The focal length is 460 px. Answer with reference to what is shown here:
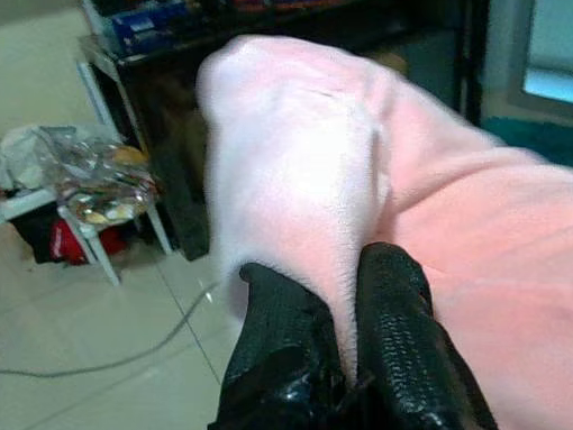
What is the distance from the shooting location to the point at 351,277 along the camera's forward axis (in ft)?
0.244

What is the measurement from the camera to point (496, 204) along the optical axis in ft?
0.393

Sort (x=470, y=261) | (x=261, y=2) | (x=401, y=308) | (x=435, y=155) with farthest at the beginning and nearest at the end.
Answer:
1. (x=261, y=2)
2. (x=435, y=155)
3. (x=470, y=261)
4. (x=401, y=308)

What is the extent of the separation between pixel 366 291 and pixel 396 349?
11 mm

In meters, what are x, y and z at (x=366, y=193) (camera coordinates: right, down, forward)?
(0.016, -0.004, 0.089)

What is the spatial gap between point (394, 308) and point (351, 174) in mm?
31

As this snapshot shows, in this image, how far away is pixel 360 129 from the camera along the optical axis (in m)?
0.106

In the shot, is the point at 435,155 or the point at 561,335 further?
the point at 435,155

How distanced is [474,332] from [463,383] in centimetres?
3.4

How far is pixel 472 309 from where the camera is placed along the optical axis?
9.5cm

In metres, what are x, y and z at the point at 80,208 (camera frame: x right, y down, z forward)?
(-0.602, -0.020, 1.347)

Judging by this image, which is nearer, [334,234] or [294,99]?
[334,234]

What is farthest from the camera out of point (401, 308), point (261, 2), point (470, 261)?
point (261, 2)

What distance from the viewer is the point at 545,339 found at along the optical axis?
8.1 cm

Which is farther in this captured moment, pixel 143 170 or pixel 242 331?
pixel 143 170

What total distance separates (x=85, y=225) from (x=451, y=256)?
1403 millimetres

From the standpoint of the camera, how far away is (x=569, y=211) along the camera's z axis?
0.108m

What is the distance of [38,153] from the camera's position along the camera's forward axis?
1.566 m

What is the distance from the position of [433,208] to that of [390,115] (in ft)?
0.132

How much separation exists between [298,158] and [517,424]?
62 mm

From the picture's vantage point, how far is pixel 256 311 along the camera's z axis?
6.9 centimetres

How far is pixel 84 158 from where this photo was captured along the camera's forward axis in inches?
51.28

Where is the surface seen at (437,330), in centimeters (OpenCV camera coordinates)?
(2.2, 1.6, 6.5)
